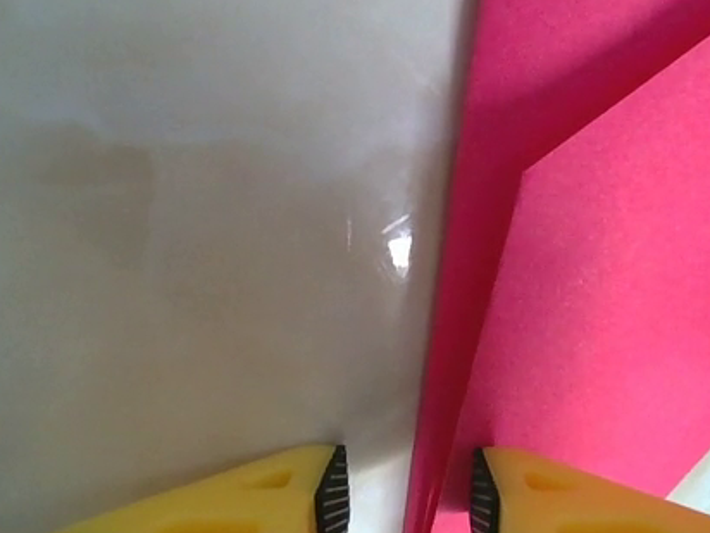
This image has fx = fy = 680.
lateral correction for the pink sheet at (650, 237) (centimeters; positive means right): 3.7
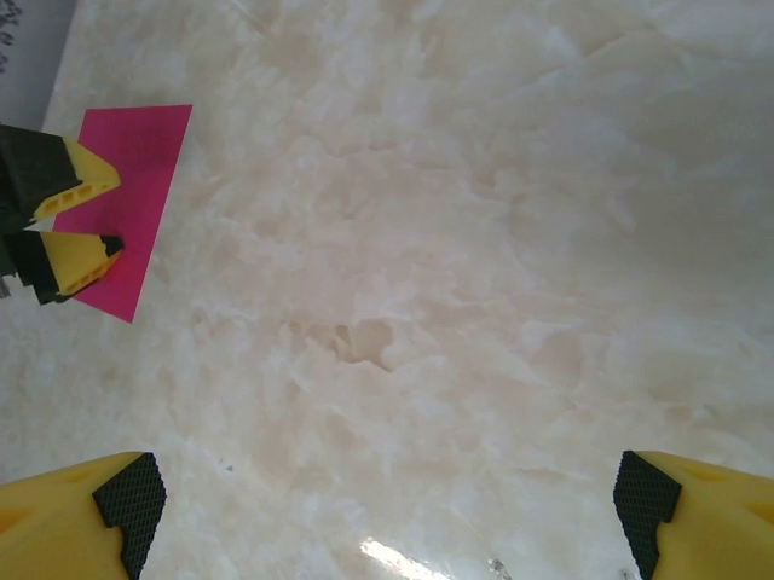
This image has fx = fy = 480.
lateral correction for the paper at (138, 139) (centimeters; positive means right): -22.8
